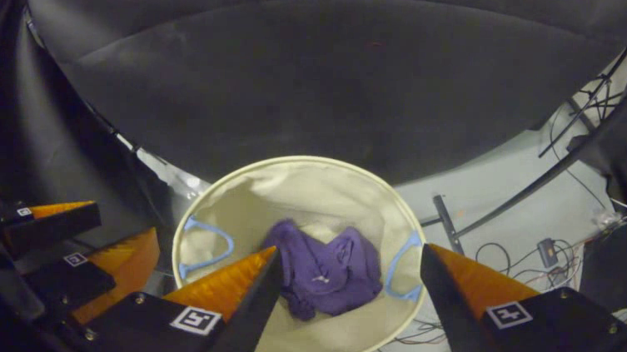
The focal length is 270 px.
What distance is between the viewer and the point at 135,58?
13.29 inches

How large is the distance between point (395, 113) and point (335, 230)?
0.335 metres

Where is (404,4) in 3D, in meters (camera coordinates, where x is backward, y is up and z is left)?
(-0.297, 0.285, -0.127)

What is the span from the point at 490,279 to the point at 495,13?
17.78 inches

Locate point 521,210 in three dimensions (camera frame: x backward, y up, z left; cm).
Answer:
(-79.2, -18.2, -79.2)

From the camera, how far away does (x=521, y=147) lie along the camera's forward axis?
894 millimetres

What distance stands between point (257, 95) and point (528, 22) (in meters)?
0.538

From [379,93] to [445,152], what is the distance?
34.5cm

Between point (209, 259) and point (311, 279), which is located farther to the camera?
point (311, 279)

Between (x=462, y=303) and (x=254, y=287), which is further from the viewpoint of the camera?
(x=254, y=287)

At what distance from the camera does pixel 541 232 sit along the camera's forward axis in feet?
2.419

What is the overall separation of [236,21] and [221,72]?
0.112m

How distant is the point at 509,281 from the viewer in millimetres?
95

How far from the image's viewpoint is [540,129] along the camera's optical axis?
90.4 centimetres

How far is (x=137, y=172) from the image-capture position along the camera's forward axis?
2.400ft

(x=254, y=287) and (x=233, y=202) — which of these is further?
(x=233, y=202)

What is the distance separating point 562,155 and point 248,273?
1.389m

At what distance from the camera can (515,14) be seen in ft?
0.877

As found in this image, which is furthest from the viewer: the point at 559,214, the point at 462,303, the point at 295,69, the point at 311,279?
the point at 559,214

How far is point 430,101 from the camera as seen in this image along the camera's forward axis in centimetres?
49.4

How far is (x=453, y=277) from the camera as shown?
112 millimetres

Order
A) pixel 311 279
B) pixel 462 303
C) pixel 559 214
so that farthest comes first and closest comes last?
pixel 559 214 → pixel 311 279 → pixel 462 303

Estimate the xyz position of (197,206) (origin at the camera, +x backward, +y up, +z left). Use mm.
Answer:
(-421, -63, 197)
